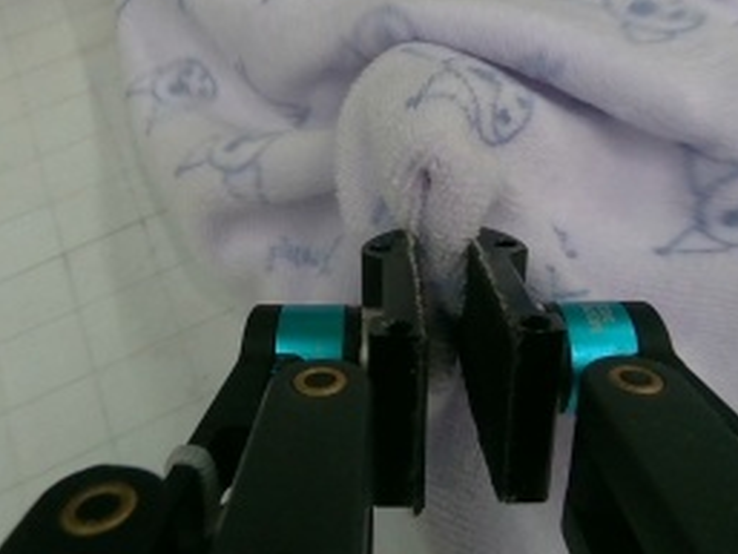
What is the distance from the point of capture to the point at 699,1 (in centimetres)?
19.8

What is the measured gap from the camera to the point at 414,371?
7.9 cm

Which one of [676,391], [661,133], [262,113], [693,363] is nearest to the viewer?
[676,391]

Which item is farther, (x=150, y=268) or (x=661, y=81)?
(x=150, y=268)

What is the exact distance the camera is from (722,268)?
0.134 metres

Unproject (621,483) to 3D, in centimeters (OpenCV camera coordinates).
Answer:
(2.5, 2.1, 6.2)

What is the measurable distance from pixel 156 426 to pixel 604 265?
0.112 meters

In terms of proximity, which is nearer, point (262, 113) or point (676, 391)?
point (676, 391)

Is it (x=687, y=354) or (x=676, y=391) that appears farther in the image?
(x=687, y=354)

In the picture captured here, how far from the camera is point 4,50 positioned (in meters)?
0.219

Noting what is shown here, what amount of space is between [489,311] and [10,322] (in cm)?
14.2

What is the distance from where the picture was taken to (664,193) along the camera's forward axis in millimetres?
150

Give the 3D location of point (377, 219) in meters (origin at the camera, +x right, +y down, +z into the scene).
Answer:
(0.002, -0.012, 0.126)

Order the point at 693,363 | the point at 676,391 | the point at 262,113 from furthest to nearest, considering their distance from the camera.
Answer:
1. the point at 262,113
2. the point at 693,363
3. the point at 676,391

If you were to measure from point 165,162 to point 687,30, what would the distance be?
15.2cm

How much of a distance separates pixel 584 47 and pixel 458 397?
3.66 inches

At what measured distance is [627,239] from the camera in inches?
5.56

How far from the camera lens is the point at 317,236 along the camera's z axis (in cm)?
14.9

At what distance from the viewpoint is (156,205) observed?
0.602 ft

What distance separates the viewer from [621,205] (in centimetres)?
14.7

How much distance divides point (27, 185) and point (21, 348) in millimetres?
55

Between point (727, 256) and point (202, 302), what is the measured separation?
0.421 feet

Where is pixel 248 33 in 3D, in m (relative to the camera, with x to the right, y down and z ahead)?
(-0.033, -0.067, 0.168)
